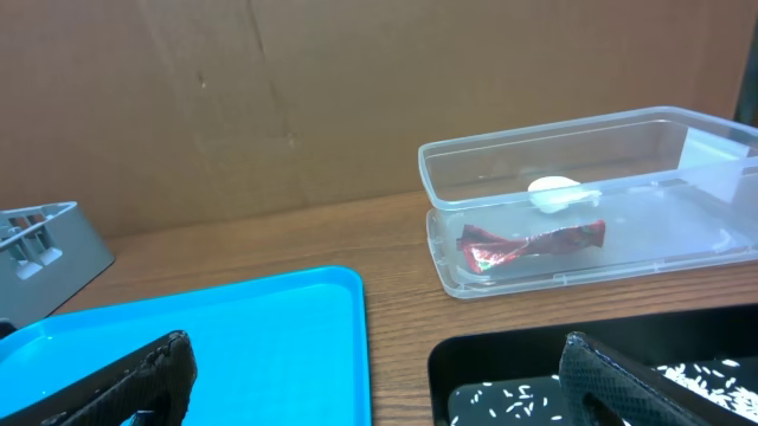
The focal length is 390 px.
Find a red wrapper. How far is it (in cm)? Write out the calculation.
Pixel: (490, 250)
Endpoints: (459, 249), (602, 244)
Span in the image = sqrt((602 - 459)^2 + (249 - 244)^2) = 143 px
Actual span: about 13.2 cm
Depth = focal length * actual span / span in the image = 390 * 13.2 / 143 = 36.0 cm
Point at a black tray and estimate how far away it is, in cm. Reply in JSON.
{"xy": [693, 336], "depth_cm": 26.6}
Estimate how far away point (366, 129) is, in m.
0.590
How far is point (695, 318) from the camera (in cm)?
26.1
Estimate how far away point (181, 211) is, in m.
0.668
